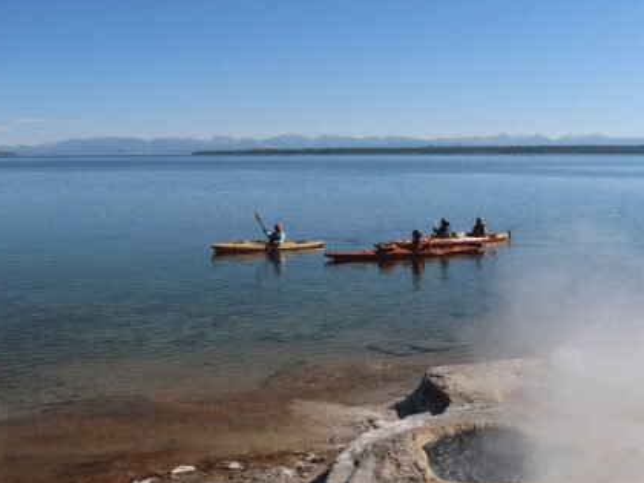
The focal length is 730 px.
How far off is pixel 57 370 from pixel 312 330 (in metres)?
6.91

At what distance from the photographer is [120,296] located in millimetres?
25511

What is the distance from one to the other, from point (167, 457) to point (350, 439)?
9.75 feet

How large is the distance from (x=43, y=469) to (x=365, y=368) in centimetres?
744

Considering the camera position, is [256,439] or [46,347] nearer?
[256,439]

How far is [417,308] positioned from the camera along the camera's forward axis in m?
24.0

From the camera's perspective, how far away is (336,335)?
803 inches

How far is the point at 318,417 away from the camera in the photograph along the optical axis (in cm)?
1366

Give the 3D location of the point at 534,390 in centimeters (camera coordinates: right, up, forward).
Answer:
(388, -272, 1333)

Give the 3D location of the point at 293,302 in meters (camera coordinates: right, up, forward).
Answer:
(-0.94, -2.08, 25.06)

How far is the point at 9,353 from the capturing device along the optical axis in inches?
731

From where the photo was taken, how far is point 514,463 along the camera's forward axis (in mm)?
10504

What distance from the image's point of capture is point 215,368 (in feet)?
56.8

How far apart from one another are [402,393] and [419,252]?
20.1 m

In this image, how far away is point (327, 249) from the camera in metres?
39.2

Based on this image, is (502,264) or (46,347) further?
(502,264)

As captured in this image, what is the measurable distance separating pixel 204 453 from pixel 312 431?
1906 mm

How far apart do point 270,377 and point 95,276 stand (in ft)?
49.6

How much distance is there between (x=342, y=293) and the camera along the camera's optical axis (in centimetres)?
2657

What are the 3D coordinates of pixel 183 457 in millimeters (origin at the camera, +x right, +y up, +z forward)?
(-2205, -3454, 12002)

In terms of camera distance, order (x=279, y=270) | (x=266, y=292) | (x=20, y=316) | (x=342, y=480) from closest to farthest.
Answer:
(x=342, y=480) → (x=20, y=316) → (x=266, y=292) → (x=279, y=270)

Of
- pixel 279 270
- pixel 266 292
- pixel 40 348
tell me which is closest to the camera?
pixel 40 348

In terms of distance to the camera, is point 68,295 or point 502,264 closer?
point 68,295
